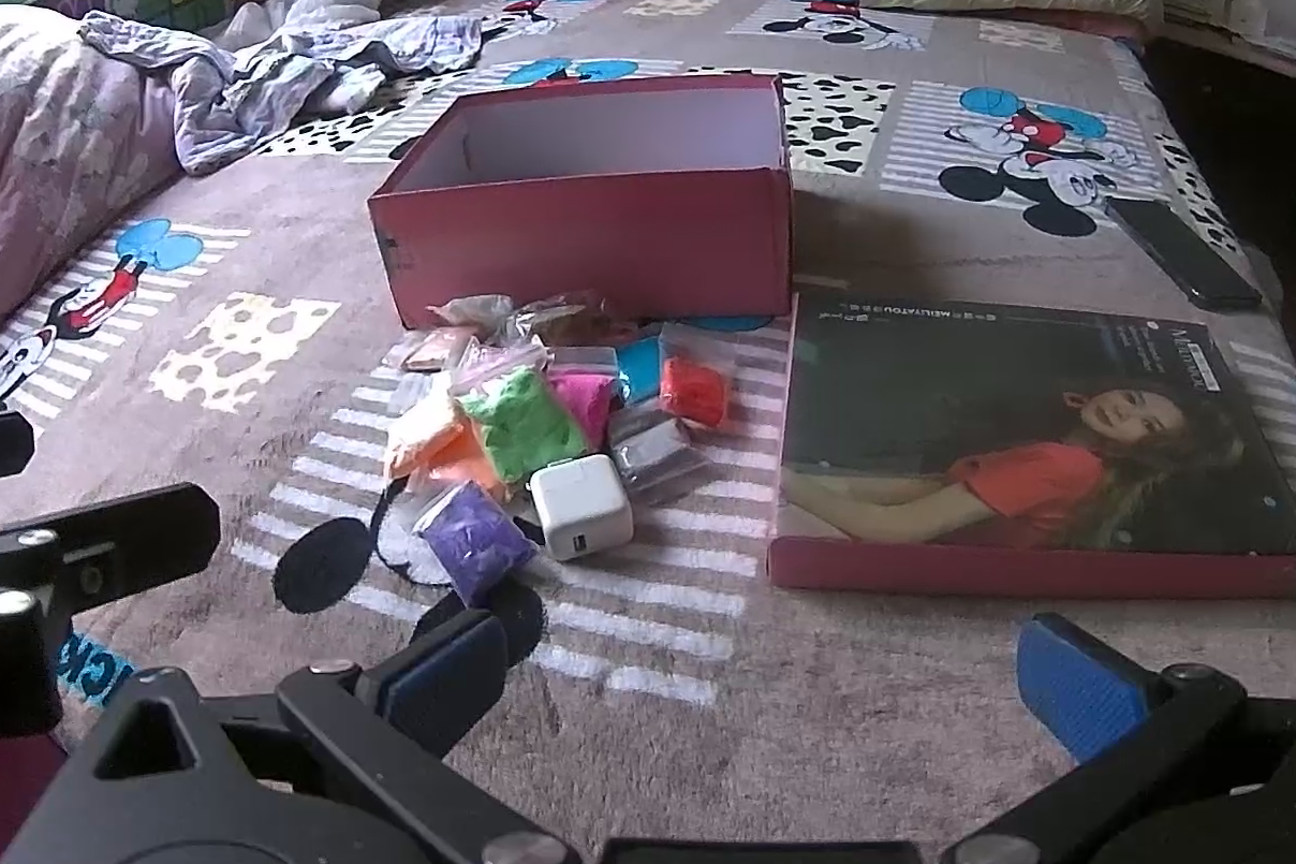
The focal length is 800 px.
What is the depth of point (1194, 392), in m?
0.43
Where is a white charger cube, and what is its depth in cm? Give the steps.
Pixel: (583, 501)
Edges: (571, 460), (594, 552)
Size in the image = sqrt((594 - 571)^2 + (552 - 460)^2) = 95 px
True size ≈ 4.9 cm
Distance = focal length * true size / size in the image = 800 * 4.9 / 95 = 41.3 cm
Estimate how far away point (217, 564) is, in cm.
38.2
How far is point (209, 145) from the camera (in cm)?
82.3
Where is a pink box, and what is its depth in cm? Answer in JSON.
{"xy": [648, 191], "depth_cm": 47.1}
